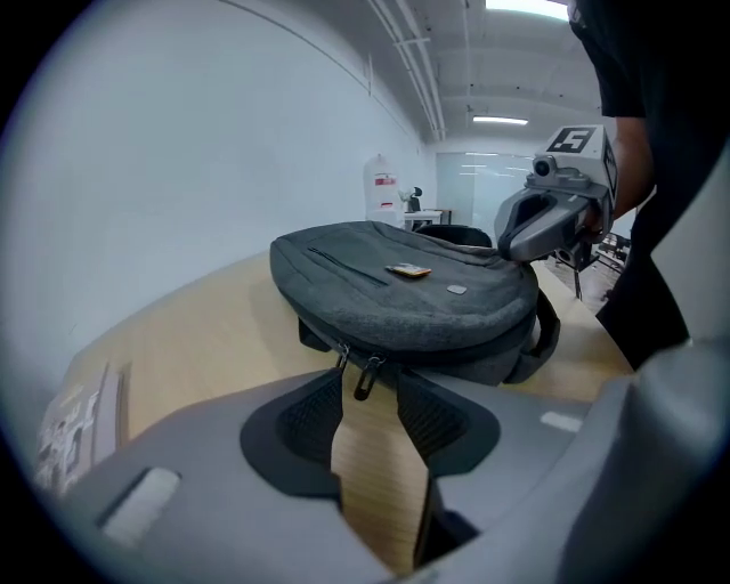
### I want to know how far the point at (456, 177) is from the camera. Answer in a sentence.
The estimated depth of the point at (456, 177) from the camera is 122.6 inches.

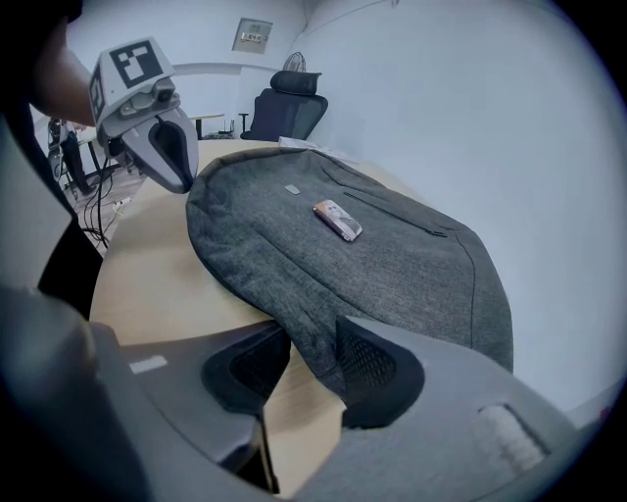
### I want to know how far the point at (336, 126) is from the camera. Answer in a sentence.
The estimated depth of the point at (336, 126) from the camera is 40.3 inches.

